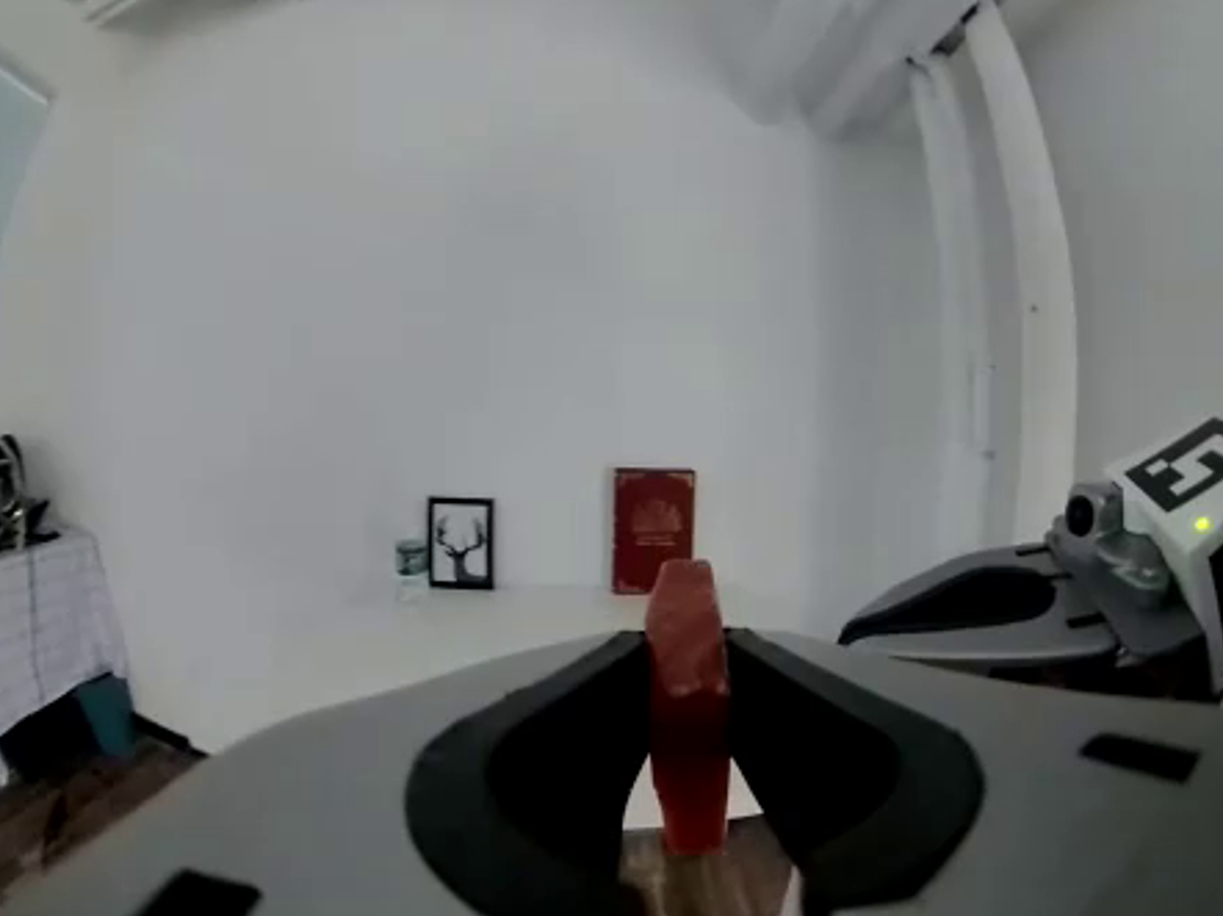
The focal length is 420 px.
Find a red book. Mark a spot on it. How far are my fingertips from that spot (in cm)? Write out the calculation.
Where the fingertips would meet: at (699, 608), depth ≈ 11.0 cm
Red book: at (654, 532), depth ≈ 88.5 cm
Ahead = object depth - fingertip depth = 88.5 - 11.0 = 77.5 cm
Right of the fingertips ≈ -4.3 cm
Down from the fingertips ≈ 19.9 cm
Straight-line distance = sqrt(ahead^2 + right^2 + down^2) = sqrt(77.5^2 + (-4.3)^2 + 19.9^2) = 80.1 cm
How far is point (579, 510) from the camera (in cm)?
90.9
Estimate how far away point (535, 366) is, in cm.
90.3
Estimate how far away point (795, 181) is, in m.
1.020
